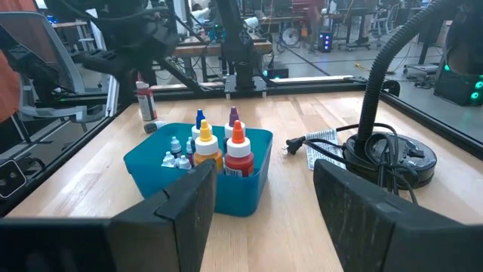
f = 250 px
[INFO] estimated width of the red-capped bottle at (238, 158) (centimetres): 2.5
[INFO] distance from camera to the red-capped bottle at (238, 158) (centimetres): 27.1
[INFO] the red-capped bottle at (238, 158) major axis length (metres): 0.061
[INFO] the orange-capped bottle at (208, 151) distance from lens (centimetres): 28.2
